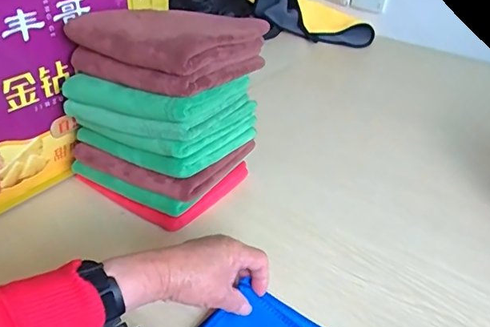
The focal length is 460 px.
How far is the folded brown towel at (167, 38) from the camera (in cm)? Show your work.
Edge pixels: (68, 21), (254, 40)
Physical size ≈ 21.3 cm
Size in pixels = √((254 − 68)² + (40 − 21)²) = 187 px
Distance from the camera = focal length × physical size ÷ size in pixels = 460 × 21.3 ÷ 187 = 52.4 cm
